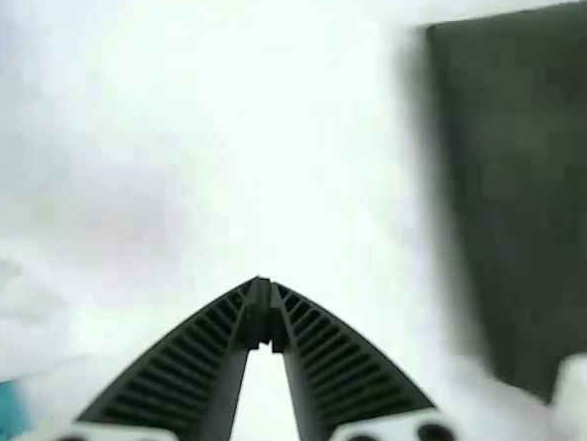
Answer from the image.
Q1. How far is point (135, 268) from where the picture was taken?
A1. Roughly 0.189 metres

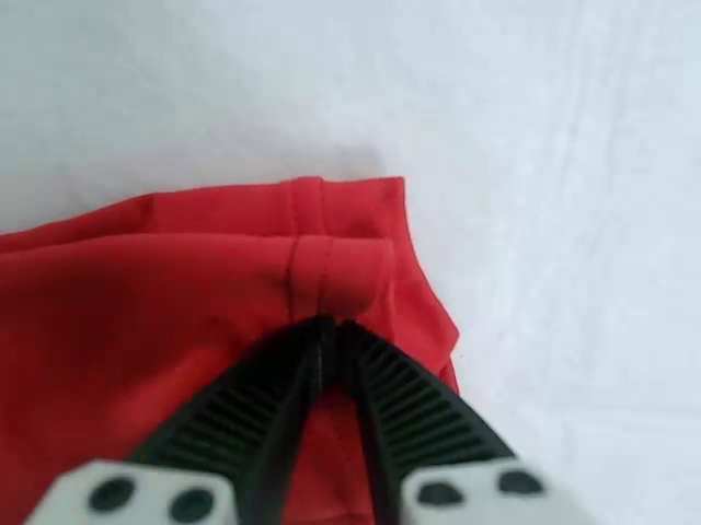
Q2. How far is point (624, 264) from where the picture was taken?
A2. Roughly 0.122 metres

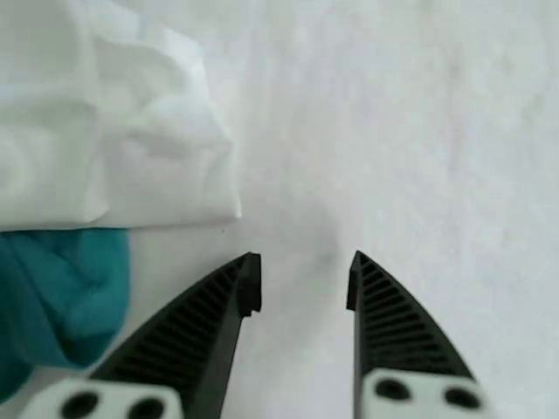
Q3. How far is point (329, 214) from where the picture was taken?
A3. Roughly 0.131 metres

